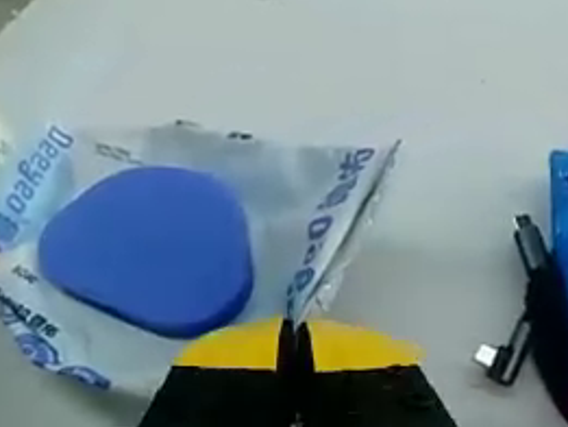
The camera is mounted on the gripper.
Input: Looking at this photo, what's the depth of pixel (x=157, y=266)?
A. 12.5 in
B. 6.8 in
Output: B. 6.8 in
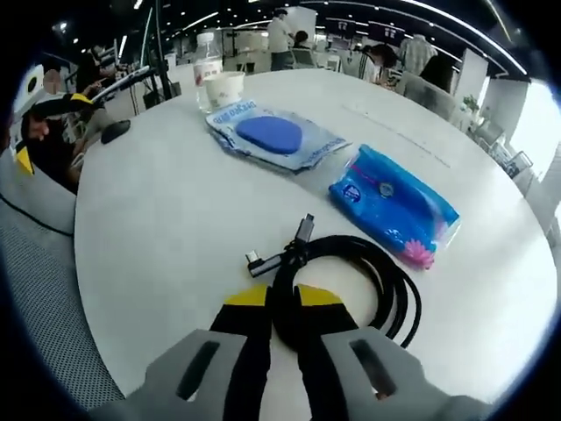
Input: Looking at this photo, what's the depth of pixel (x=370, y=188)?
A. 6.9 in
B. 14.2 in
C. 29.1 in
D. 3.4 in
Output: A. 6.9 in
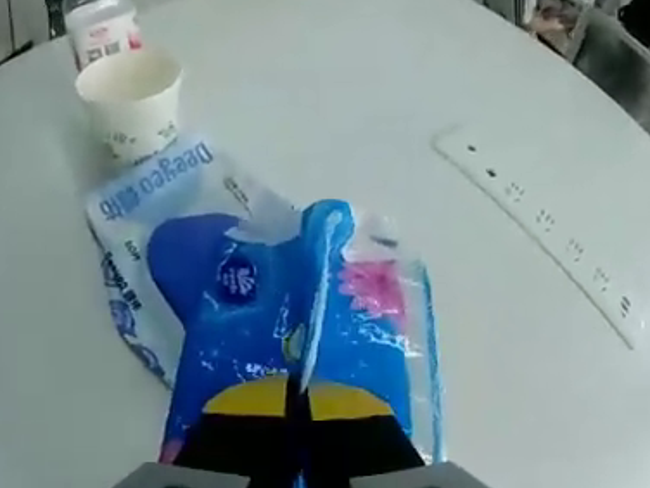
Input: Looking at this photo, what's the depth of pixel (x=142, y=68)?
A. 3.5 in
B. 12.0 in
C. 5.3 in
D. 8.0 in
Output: D. 8.0 in
